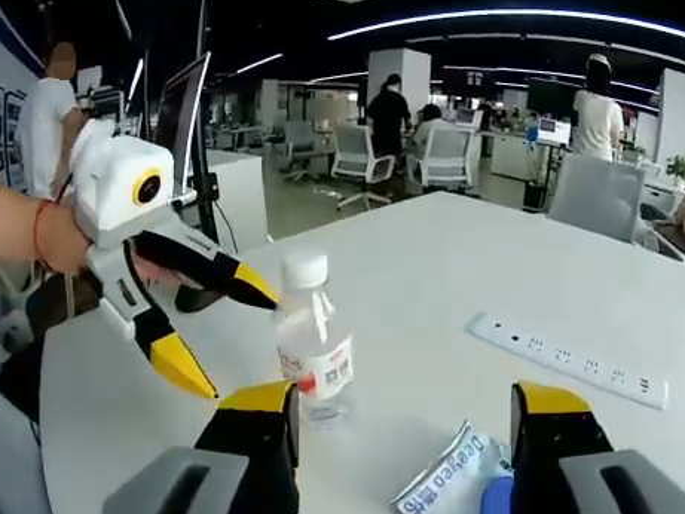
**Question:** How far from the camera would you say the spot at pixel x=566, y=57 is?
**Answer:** 339.0 cm

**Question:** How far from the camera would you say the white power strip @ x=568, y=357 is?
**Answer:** 30.8 cm

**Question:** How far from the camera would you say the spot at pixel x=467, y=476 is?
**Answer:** 19.9 cm

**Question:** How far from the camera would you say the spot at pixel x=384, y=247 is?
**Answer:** 63.5 cm

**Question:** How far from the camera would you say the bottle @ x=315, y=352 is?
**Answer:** 21.6 cm

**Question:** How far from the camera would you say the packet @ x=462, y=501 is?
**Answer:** 18.2 cm

